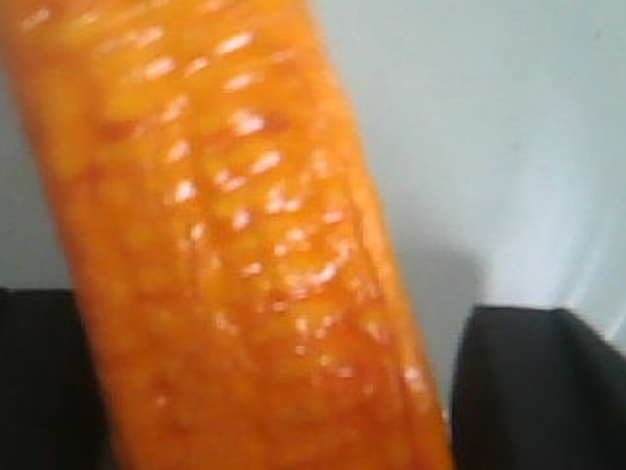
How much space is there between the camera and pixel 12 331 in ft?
0.33

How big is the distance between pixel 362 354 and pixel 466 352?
0.069 ft

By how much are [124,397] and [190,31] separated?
0.04 metres

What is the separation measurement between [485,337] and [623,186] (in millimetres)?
46

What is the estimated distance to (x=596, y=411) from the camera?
9.7 cm

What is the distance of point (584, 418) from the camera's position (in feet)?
0.32

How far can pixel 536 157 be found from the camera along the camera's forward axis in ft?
0.46

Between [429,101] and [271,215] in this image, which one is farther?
[429,101]

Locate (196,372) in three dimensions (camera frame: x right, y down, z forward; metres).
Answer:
(-0.011, 0.013, 0.091)

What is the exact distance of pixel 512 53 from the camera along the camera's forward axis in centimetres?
13.8

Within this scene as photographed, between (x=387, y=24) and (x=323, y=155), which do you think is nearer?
(x=323, y=155)

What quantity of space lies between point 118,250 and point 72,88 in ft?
0.06

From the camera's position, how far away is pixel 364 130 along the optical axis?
13.5cm

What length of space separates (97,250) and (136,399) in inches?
0.58

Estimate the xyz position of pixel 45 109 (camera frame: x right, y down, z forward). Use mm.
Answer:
(-27, -13, 94)

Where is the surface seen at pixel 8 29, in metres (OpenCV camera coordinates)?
(-0.031, -0.021, 0.094)

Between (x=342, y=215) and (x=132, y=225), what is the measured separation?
21 mm

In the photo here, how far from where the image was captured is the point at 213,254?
0.298ft

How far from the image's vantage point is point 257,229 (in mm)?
93

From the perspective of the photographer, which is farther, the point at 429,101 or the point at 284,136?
the point at 429,101

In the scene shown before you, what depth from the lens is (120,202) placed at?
0.09m
